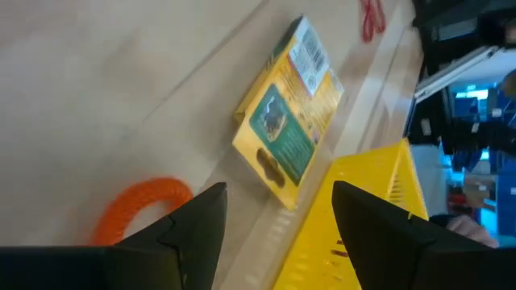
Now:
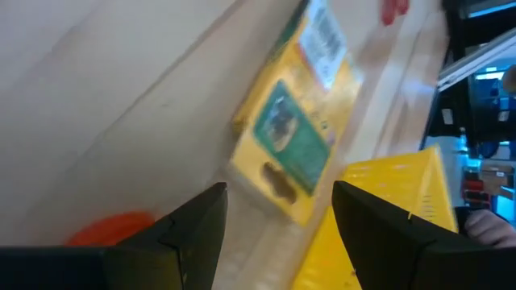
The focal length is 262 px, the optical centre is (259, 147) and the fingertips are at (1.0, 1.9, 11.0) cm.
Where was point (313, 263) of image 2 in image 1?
[302, 247]
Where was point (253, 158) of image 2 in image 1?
[250, 144]
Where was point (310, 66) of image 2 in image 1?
[298, 75]
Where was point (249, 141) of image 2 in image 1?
[247, 130]
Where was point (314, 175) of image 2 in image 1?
[301, 165]
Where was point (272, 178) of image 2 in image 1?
[264, 163]
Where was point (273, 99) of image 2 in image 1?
[267, 99]
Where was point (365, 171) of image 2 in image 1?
[347, 164]
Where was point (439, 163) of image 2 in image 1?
[408, 154]
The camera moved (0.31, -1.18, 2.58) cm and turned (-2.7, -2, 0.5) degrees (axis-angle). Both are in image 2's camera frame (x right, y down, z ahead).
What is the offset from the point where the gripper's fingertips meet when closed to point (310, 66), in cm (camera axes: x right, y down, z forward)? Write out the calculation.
In image 1: (298, 75)
Lens distortion: small
With the camera's turn undone = (298, 75) rotated by (2.7, 2, -0.5) degrees = (307, 61)
Disparity in y = 61 - 66 = -5 px, too small to triangulate
Depth ≈ 14.3 cm
Right of the camera = (x - centre x) * depth / focal length = (310 - 259) * 14.3 / 262 = 2.8 cm
Down from the camera = (y - centre y) * depth / focal length = (66 - 147) * 14.3 / 262 = -4.4 cm
Offset = (right, down, depth) - fingertips = (2.8, -4.4, 14.3) - (1.0, 1.9, 11.0) = (1.8, -6.3, 3.3) cm
Would the fingertips close on that exact spot? no
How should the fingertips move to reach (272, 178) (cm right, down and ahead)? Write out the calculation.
In image 1: (264, 163)
Lens distortion: small
With the camera's turn undone = (264, 163) rotated by (2.7, 2, -0.5) degrees = (273, 151)
Disparity in y = 151 - 178 = -27 px
Pixels from centre = 151 - 147 = 4 px
Depth = (focal length * move down - pixels from centre * move ahead) / disparity = (262 * (-1.18) - 4 * 2.58) / (-27) = (-309.16 - 10.32) / (-27) = -319.48 / (-27) = 11.8 cm
Right of the camera = (x - centre x) * depth / focal length = (272 - 259) * 11.8 / 262 = 0.6 cm
Down from the camera = (y - centre y) * depth / focal length = (178 - 147) * 11.8 / 262 = 1.4 cm
Offset = (right, down, depth) - fingertips = (0.6, 1.4, 11.8) - (1.0, 1.9, 11.0) = (-0.4, -0.5, 0.8) cm
Would the fingertips close on that exact spot? maybe
